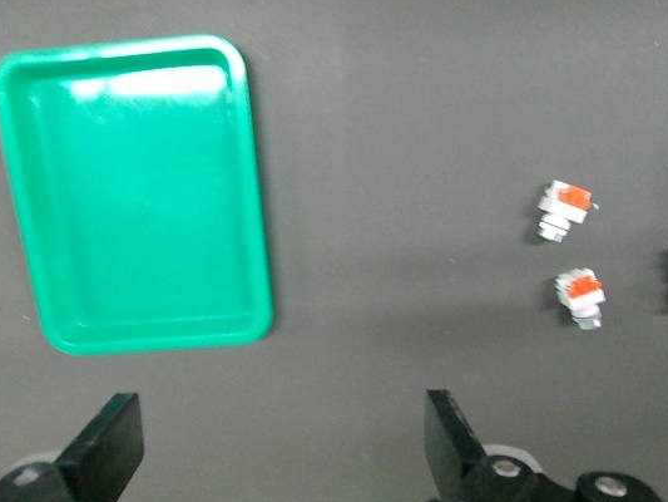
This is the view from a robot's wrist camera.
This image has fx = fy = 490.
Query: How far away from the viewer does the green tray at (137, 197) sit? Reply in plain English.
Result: Close to 21.2in.
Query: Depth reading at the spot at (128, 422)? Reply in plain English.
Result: The camera is 5.6in from the spot at (128, 422).
